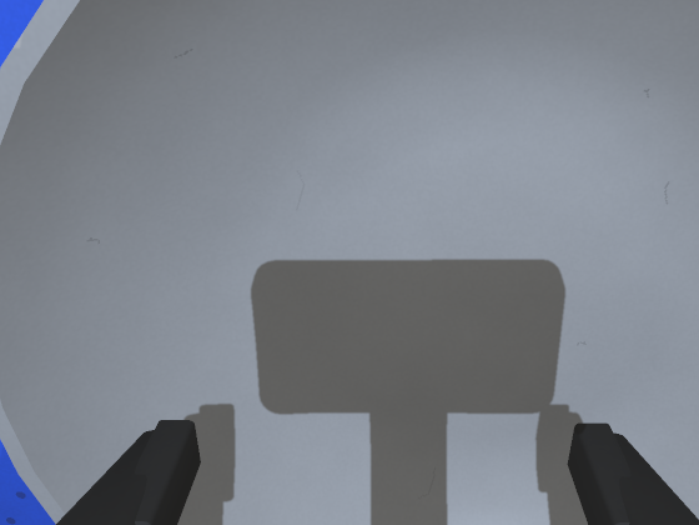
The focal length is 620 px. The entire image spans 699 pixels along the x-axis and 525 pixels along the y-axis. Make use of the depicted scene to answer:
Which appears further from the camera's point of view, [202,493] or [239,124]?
[202,493]

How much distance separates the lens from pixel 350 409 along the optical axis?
0.138 m

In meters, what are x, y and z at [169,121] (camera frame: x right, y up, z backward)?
(-0.027, 0.021, -0.098)

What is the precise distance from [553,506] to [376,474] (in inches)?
1.63

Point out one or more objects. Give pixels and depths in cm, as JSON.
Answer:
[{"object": "bowl", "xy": [468, 250], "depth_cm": 11.8}]

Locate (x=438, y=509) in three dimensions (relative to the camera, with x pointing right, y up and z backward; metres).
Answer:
(0.021, -0.058, -0.143)

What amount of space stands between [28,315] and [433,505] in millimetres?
94

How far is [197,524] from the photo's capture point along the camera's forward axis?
130 millimetres

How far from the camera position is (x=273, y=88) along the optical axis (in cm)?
10.0

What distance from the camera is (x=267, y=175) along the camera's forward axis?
113 mm

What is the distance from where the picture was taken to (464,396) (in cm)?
13.4

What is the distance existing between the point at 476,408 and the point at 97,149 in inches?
3.55

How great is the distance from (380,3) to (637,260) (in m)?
0.067

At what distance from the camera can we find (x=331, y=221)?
0.118 meters

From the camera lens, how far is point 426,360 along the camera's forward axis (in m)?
0.130

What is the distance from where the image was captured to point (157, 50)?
87mm
